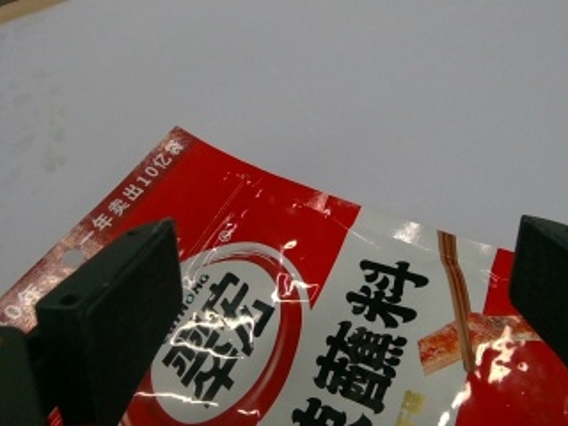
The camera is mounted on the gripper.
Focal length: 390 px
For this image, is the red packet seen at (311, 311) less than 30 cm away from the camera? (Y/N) Y.
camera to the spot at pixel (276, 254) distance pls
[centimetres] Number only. 16.3
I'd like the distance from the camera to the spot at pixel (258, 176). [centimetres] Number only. 18.6
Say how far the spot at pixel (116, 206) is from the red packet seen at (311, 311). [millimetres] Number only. 96
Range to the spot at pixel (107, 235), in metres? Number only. 0.164
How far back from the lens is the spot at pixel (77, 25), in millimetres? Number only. 302
